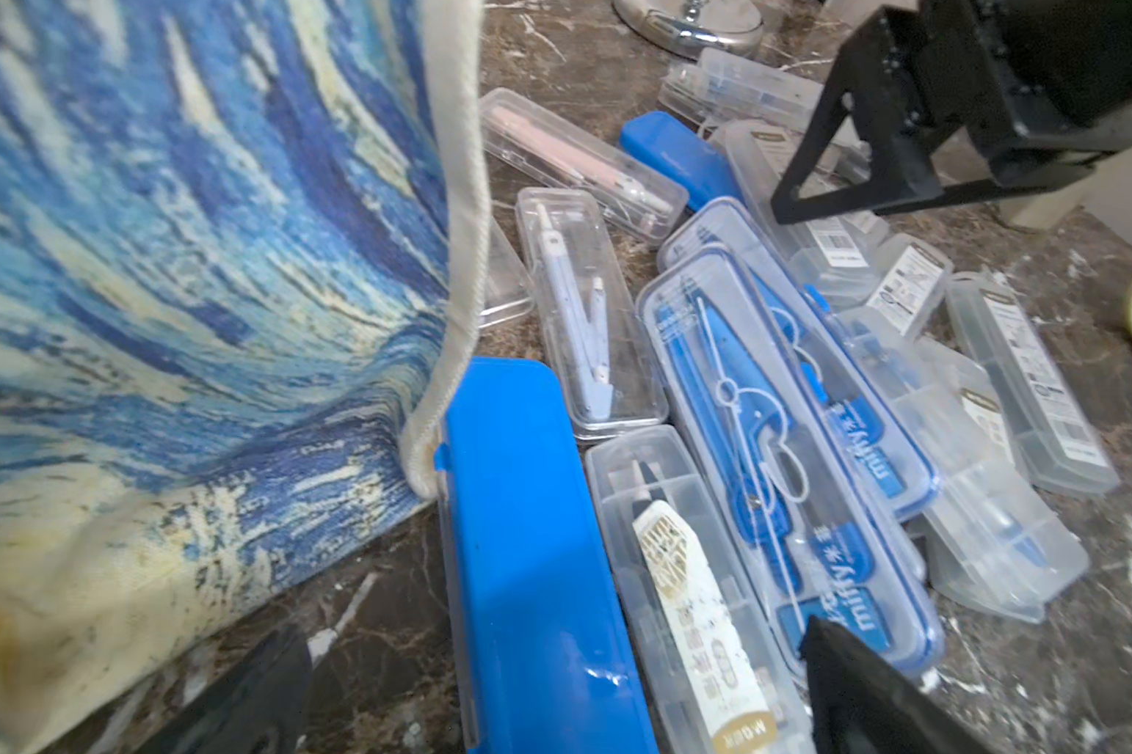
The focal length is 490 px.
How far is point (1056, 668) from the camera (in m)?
0.199
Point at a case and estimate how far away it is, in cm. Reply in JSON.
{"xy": [724, 695], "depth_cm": 14.9}
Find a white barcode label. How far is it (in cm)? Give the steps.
Location: (1071, 430)
Endpoints: (995, 293), (1089, 463)
Apparent size = sqrt((1089 - 995)^2 + (463 - 293)^2) = 194 px
Physical size ≈ 10.6 cm
Depth = focal length * physical size / apparent size = 490 * 10.6 / 194 = 26.8 cm
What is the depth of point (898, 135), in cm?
18.7
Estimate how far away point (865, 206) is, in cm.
20.6
